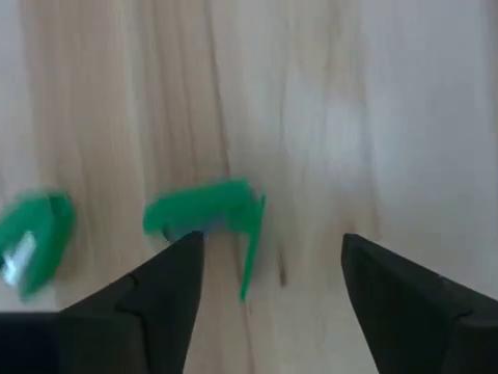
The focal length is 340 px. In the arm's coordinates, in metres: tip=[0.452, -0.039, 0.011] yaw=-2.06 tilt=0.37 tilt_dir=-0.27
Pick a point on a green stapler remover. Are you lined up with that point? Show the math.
Green stapler remover: pixel (211, 212)
Going straight down, the gripper lands at: (276, 238)
Gap right in the picture: about -0.022 m
Gap up in the picture: about 0.011 m
Picture right, in the arm's axes = (cos(yaw), sin(yaw)) = (cos(-2.06), sin(-2.06)) = (-0.470, -0.883)
Picture up, in the arm's axes = (-sin(yaw), cos(yaw)) = (0.883, -0.470)
Move = gap right * picture right + gap up * picture up = -0.022 * (-0.470, -0.883) + 0.011 * (0.883, -0.470) = (0.020, 0.014) m
Goal = tip + move = (0.452, -0.039) + (0.020, 0.014) = (0.472, -0.025) m
Length of the move = sqrt(0.020^2 + 0.014^2) = 0.024 m
Lined up (within 0.02 m)? 0.024 >= 0.02, so no
